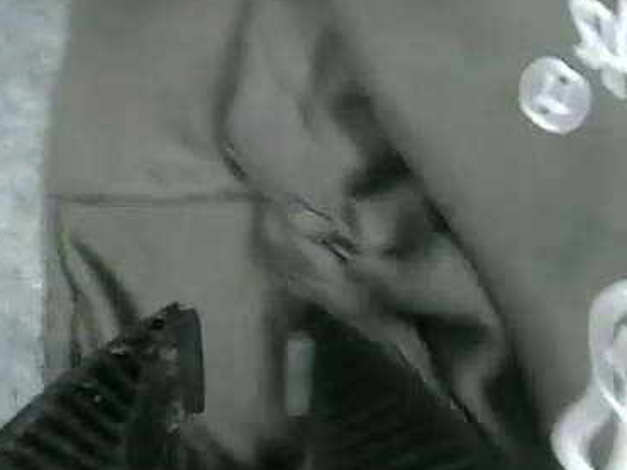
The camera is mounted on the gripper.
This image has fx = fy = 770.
please estimate depth for point (104, 409)
A: 10.4 cm
B: 21.6 cm
=> A
Which object, point (68, 141) or point (27, 397), has more distance to the camera?
A: point (68, 141)
B: point (27, 397)
=> B
Tell me if point (48, 126) is farther away than point (443, 462).
A: Yes
B: No
=> A
